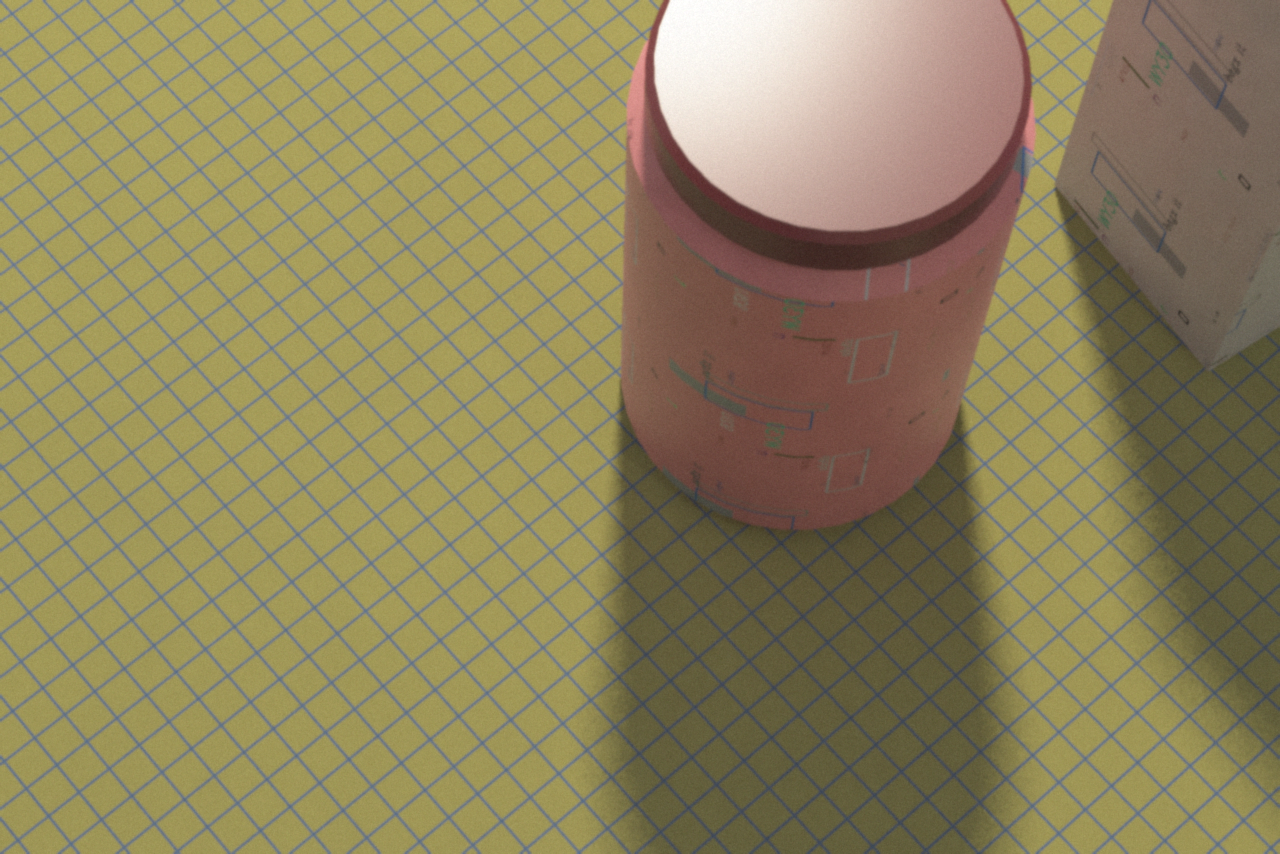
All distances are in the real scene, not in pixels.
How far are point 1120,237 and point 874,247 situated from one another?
0.564 feet

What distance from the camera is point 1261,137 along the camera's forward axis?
599mm

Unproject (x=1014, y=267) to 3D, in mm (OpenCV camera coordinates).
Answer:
(96, -41, 695)

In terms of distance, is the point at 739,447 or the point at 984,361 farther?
the point at 984,361

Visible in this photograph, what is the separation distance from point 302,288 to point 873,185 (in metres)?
0.204

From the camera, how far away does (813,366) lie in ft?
1.882

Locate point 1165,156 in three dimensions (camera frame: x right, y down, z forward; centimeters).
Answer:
(12.4, -6.4, 64.3)

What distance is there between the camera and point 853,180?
1.752 ft

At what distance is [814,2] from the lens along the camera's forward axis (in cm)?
55.1

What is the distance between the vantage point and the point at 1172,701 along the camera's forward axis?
648mm

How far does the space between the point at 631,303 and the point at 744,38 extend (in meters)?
0.086

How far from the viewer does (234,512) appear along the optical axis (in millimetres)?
664

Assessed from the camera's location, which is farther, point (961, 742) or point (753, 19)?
point (961, 742)

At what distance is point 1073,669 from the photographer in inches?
25.64

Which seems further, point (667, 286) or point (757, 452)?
point (757, 452)

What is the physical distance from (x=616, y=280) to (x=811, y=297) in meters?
0.152

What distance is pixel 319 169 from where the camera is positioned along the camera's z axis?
703 millimetres
